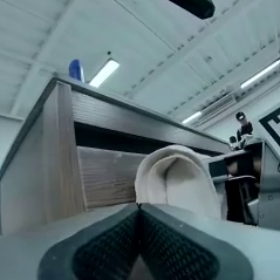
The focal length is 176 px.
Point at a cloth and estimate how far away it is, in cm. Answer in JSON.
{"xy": [175, 177], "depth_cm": 20.4}
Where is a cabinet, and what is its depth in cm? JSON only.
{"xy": [42, 160], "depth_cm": 20.0}
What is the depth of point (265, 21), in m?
2.919
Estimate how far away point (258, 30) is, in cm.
312.3
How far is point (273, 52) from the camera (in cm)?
344.6
